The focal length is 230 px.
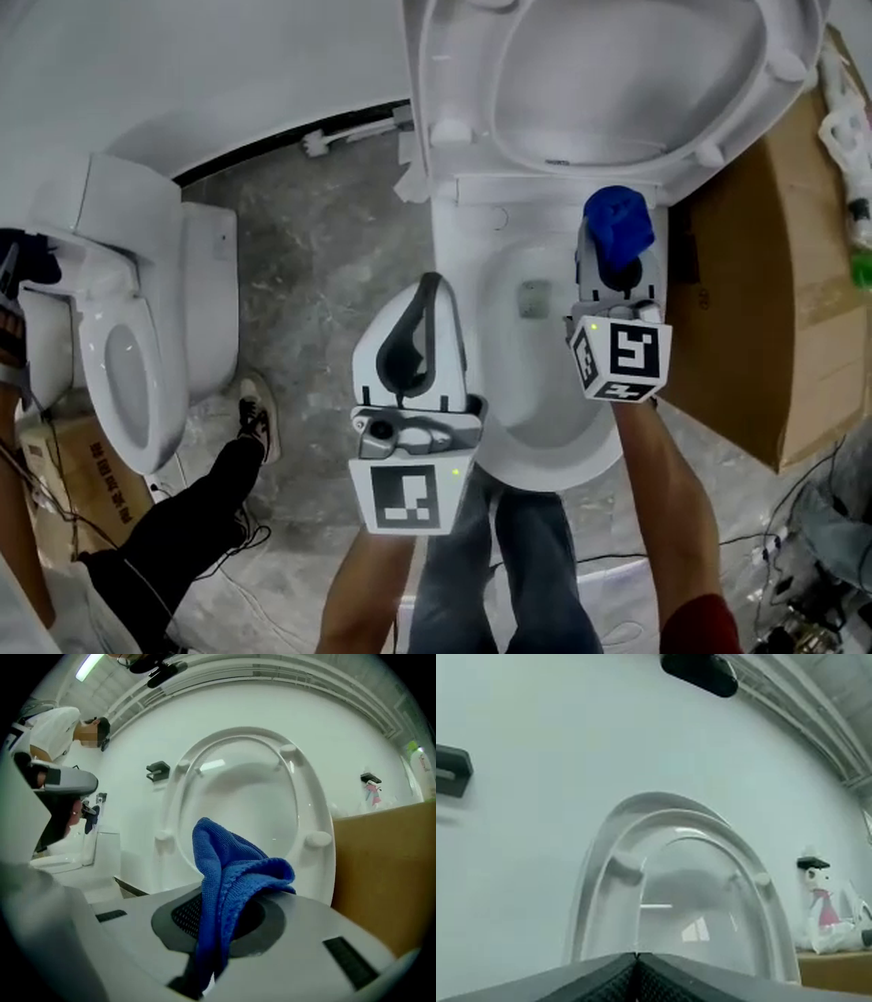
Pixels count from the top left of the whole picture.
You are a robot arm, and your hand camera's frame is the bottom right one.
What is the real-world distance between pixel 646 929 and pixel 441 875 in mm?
549

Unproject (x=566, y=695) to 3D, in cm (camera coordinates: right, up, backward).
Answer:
(-38.4, 60.8, -90.5)

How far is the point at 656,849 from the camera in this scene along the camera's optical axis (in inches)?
13.67

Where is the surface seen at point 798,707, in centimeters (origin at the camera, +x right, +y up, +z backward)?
(153.2, 128.3, -206.2)

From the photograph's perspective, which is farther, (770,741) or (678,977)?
(770,741)

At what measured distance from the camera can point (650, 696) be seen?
47.58 inches

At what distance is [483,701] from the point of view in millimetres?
694

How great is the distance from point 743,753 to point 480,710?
146.1cm

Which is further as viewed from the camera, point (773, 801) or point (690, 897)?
point (773, 801)

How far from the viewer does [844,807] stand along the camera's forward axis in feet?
7.933

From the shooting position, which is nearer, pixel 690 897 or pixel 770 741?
pixel 690 897

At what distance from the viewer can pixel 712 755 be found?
4.053 feet

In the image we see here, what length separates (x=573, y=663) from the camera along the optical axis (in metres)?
1.037

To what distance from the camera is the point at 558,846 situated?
625 millimetres

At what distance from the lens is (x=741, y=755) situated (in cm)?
142.3

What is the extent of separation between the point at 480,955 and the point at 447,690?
100.0 cm

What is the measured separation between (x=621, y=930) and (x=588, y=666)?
1344 mm
